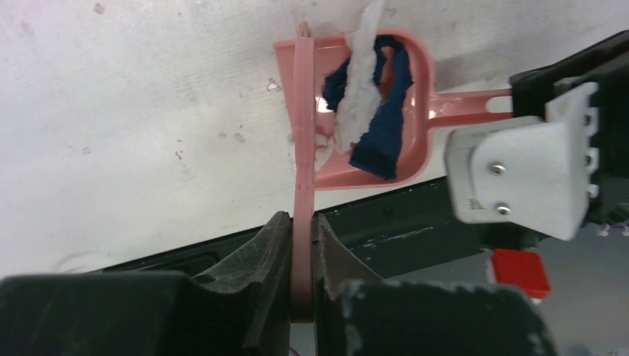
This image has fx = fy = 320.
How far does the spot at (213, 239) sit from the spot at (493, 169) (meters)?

Just about 0.314 m.

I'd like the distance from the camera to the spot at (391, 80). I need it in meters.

Close to 0.274 m.

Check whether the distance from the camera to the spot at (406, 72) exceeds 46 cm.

nope

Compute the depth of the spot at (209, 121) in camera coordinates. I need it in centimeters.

Roughly 29.8 cm.

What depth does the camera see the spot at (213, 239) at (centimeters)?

Close to 37.2 cm.

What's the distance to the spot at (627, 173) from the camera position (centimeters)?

The camera is 15.9 cm from the spot at (627, 173).

